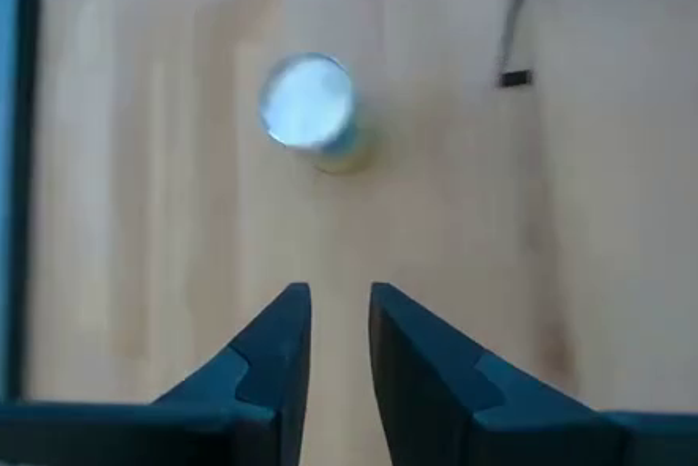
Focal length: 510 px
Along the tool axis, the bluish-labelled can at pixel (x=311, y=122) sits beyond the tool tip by 10.1 inches.
